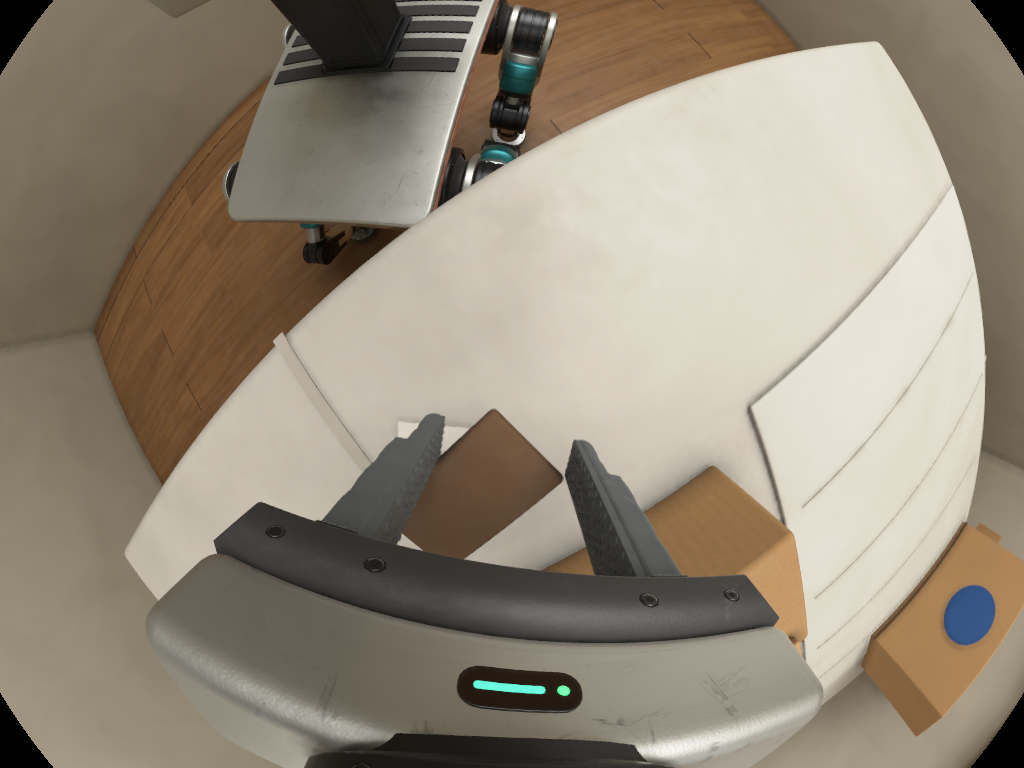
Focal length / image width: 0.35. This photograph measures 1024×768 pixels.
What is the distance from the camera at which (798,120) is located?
9.67 inches

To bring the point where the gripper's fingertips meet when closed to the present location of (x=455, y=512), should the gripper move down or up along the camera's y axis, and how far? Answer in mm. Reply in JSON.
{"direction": "down", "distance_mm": 40}

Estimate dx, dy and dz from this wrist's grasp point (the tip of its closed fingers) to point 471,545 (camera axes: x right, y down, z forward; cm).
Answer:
(-2.2, 6.4, 0.3)

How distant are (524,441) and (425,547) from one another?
0.312ft

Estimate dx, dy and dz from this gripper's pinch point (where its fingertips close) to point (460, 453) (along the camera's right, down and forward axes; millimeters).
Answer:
(-25, 2, -10)

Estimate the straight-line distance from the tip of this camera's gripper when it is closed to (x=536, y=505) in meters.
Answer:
0.15

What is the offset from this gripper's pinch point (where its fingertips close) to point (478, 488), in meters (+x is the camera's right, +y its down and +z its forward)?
(-0.016, 0.023, -0.005)

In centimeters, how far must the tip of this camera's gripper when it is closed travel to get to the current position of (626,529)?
10.2

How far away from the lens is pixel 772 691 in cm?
3.6

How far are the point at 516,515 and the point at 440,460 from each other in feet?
0.18

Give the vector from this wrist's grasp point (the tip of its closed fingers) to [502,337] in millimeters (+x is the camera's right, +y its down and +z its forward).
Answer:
(-5, -75, 96)

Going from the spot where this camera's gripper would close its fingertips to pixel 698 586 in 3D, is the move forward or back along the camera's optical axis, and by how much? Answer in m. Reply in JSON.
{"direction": "back", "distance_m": 0.135}

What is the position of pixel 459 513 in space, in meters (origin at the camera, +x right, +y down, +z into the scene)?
(-0.031, 0.077, 0.203)

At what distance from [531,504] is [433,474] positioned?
0.06 meters

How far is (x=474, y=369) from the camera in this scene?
306 millimetres

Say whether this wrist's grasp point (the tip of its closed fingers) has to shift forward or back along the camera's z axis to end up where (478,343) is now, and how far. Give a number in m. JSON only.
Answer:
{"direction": "forward", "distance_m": 0.097}

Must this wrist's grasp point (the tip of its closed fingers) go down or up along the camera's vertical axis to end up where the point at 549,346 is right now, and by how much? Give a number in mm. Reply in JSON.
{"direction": "up", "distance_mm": 68}

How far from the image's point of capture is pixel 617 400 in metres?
0.31

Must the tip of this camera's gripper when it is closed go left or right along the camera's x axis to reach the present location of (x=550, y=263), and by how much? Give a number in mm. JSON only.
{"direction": "right", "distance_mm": 35}

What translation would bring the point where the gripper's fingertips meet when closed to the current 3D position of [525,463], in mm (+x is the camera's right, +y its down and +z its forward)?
(11, 8, -8)
